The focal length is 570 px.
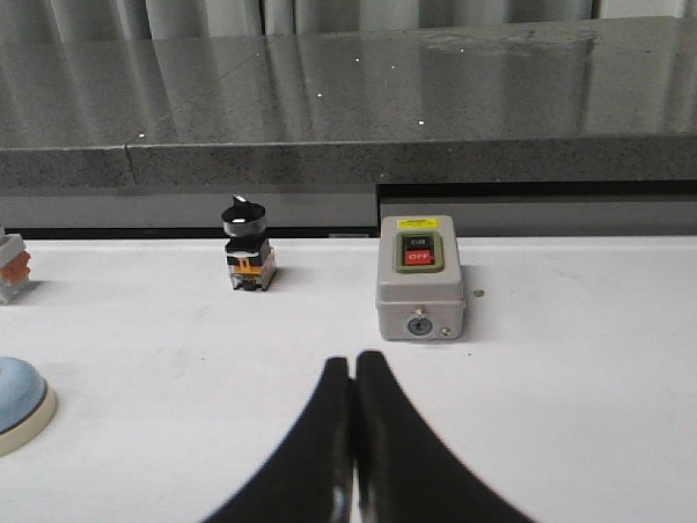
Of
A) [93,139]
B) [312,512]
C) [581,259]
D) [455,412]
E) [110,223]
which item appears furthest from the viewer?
[110,223]

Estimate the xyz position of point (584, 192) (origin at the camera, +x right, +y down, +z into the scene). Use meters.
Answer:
(0.207, -0.061, 0.501)

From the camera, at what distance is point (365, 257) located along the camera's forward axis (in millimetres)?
506

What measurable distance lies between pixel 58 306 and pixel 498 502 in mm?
474

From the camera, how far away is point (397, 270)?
38.8cm

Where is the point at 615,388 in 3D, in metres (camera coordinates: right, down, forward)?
(0.162, 0.077, 0.351)

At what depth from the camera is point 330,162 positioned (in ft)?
1.613

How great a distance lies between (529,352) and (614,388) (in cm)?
5.5

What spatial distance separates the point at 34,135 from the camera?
1.794 ft

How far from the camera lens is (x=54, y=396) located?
1.222ft

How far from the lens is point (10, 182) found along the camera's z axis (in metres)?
0.535

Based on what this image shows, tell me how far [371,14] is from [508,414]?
904 millimetres

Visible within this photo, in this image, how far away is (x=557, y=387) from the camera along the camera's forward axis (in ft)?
1.165

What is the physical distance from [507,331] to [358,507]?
0.329 m

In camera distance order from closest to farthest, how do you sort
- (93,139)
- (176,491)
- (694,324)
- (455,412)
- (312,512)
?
(312,512)
(176,491)
(455,412)
(694,324)
(93,139)

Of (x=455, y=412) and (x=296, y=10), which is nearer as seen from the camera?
(x=455, y=412)

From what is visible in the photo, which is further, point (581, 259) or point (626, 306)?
point (581, 259)

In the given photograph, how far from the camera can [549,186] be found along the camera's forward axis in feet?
1.652

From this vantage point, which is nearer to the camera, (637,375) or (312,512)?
(312,512)

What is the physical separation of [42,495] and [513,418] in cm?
26.1

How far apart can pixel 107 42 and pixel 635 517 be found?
1105mm

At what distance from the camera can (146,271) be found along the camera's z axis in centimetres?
50.8

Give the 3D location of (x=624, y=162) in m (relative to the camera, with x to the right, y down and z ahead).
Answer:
(0.223, -0.080, 0.462)
